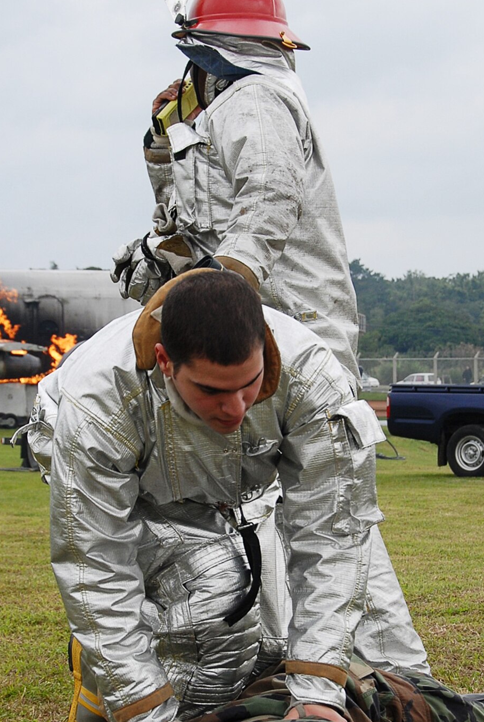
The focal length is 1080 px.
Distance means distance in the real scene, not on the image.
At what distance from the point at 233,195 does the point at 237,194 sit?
96mm

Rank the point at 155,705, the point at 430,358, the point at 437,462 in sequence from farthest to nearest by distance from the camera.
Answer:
the point at 430,358, the point at 437,462, the point at 155,705

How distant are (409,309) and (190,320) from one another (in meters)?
72.1

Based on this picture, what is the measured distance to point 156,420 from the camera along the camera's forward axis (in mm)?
2776

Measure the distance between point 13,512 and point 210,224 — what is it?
7.33 m

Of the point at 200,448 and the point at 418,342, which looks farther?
the point at 418,342

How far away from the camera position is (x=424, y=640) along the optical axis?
4.65 metres

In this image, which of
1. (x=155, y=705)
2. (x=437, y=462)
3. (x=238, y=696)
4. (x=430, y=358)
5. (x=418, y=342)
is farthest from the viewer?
(x=418, y=342)

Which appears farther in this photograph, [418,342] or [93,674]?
[418,342]

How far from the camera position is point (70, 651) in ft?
11.8

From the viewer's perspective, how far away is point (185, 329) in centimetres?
247

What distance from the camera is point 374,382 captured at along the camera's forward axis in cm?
3676

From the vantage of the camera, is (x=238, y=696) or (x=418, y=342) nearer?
(x=238, y=696)

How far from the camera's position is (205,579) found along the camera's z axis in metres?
3.15

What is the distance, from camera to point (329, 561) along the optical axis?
2.85 m

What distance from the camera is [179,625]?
3093 mm

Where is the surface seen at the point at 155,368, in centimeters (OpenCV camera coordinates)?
(-22, 2, 272)

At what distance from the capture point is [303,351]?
2854mm

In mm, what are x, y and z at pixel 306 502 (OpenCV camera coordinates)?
(174, 381, 2899)

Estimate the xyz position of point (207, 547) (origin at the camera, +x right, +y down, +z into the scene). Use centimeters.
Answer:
(-10, 56, 323)

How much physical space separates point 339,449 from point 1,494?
996 centimetres

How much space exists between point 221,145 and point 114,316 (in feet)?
76.8

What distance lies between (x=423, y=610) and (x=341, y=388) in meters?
2.77
